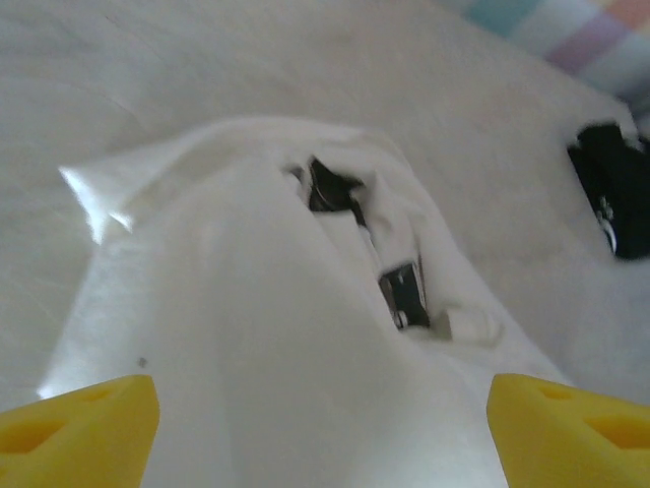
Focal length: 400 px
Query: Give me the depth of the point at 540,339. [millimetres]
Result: about 362 mm
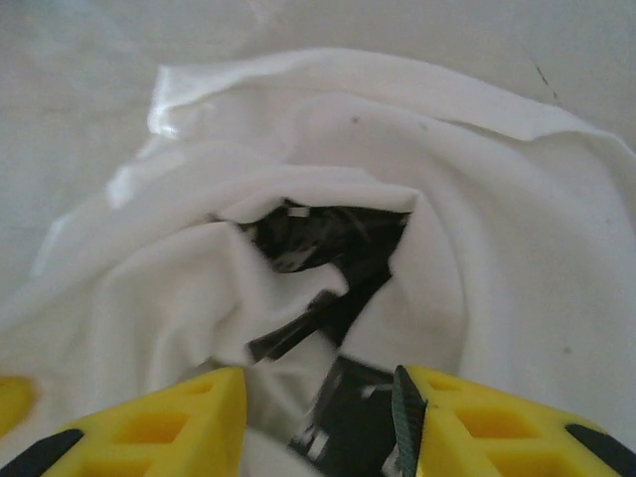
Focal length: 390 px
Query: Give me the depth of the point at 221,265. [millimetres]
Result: about 141 mm
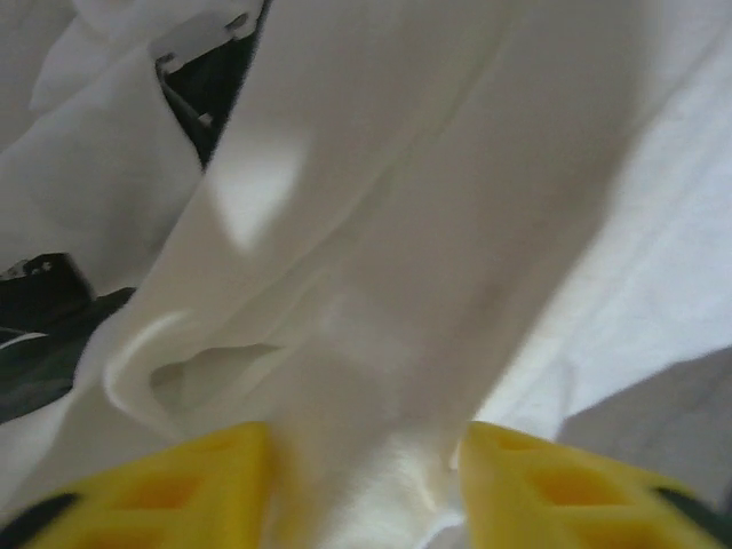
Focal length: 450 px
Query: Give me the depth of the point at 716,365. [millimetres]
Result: about 263 mm
